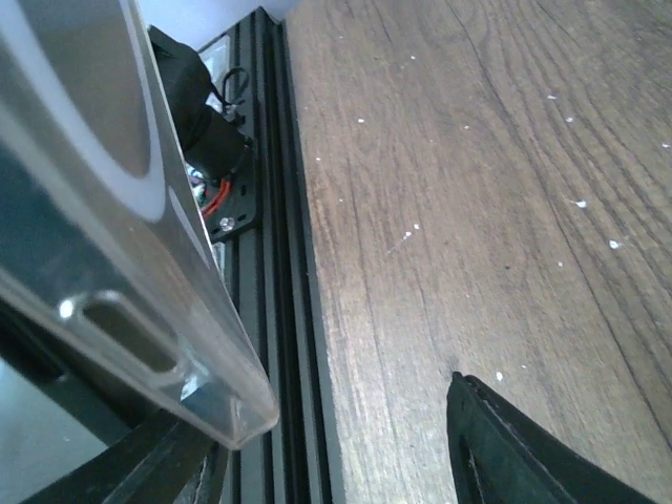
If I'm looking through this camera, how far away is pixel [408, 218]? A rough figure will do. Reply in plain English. Along the camera's viewing axis, pixel [408, 218] is 32 cm out.
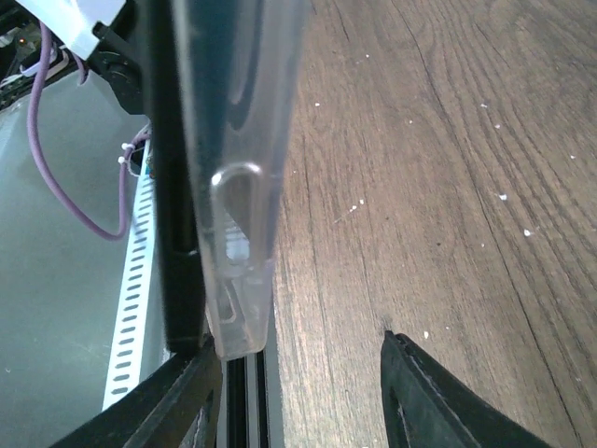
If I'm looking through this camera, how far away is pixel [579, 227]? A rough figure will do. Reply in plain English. Along the camera's viewing axis, pixel [579, 227] is 25 cm out.
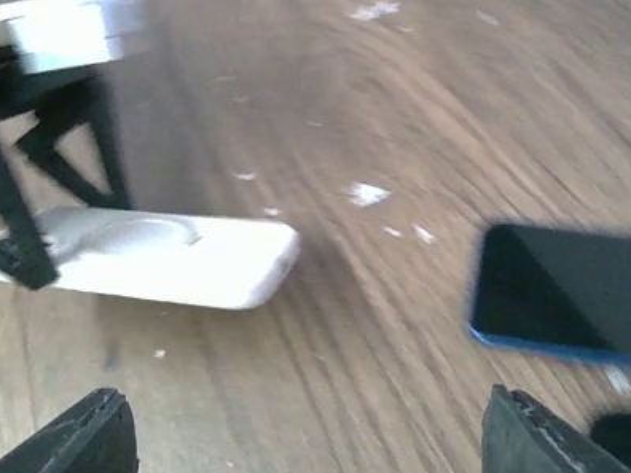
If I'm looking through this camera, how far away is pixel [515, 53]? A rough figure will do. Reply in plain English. Along the camera's viewing axis, pixel [515, 53] is 41 cm out.
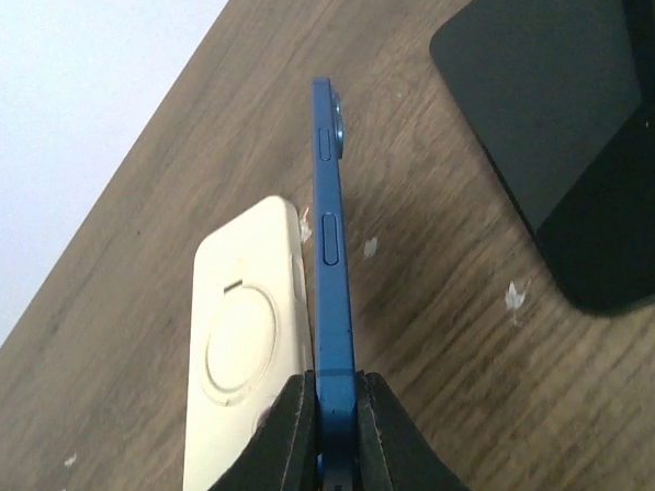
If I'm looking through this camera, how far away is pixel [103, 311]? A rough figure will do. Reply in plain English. Along the camera's viewing axis, pixel [103, 311] is 34 cm out.
